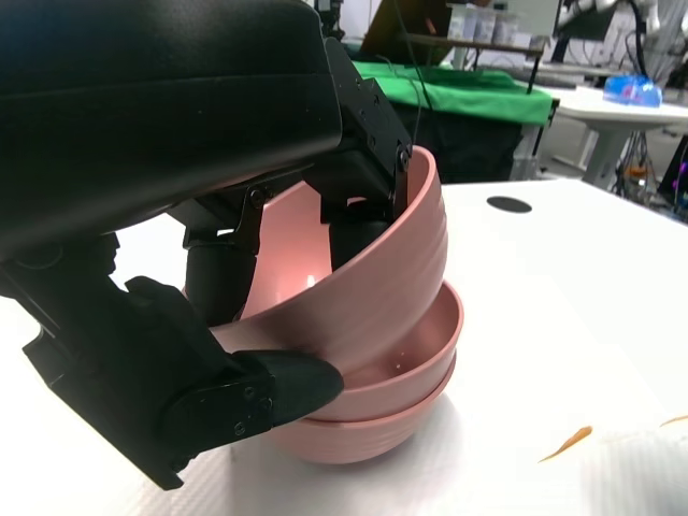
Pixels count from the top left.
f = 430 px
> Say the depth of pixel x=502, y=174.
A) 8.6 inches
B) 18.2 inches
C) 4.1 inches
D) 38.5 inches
D) 38.5 inches
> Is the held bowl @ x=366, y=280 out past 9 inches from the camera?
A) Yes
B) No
B) No
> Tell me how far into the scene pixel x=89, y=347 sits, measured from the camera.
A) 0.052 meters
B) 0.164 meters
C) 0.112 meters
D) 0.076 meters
D) 0.076 meters
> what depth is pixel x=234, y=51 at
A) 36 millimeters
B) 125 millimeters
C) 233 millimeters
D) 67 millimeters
D) 67 millimeters
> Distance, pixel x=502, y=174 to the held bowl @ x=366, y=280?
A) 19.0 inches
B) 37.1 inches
B) 37.1 inches
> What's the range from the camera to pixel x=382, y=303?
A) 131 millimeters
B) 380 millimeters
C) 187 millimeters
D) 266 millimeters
A) 131 millimeters
